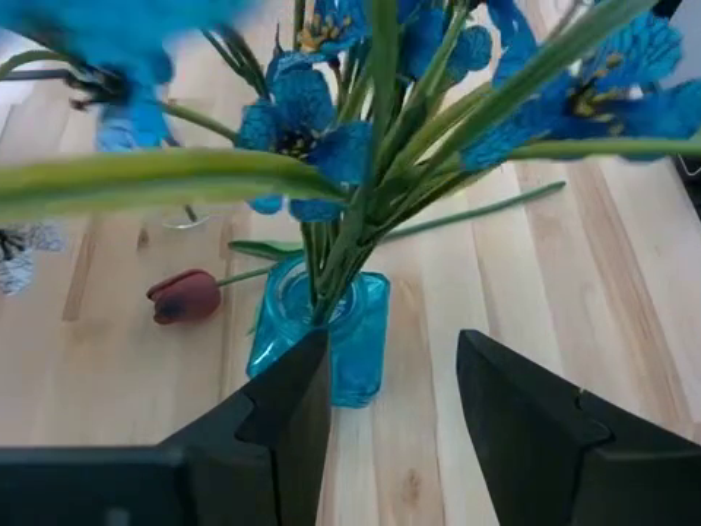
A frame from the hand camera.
Is the point at (454, 246) less than 23 inches out from the lens? (yes/no)
yes
Compare the point at (600, 252) with the point at (53, 428): which one is closer to the camera?
the point at (53, 428)
Less than 7.9 inches from the camera: is that where the point at (232, 319) is? (yes/no)
no
